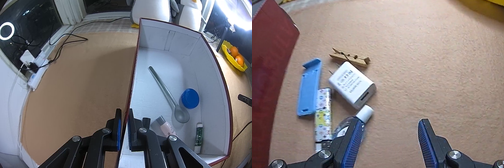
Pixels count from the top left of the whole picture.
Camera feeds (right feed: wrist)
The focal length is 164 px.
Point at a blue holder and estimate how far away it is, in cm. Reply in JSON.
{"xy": [309, 87], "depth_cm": 20.1}
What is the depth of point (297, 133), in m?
0.19
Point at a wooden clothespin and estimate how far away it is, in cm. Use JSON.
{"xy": [350, 57], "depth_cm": 20.9}
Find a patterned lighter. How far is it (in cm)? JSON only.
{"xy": [323, 117], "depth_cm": 18.1}
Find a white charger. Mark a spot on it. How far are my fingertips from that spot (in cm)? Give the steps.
Where the fingertips would meet: pixel (390, 126), depth ≈ 12.9 cm
White charger: pixel (353, 88), depth ≈ 17.7 cm
Ahead = object depth − fingertip depth = 17.7 − 12.9 = 4.8 cm
Right of the fingertips ≈ -4.0 cm
Down from the fingertips ≈ -2.8 cm
Total distance = √(ahead² + right² + down²) = √(4.8² + (-4.0)² + (-2.8)²) = 6.8 cm
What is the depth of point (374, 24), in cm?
24.3
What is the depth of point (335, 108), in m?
0.19
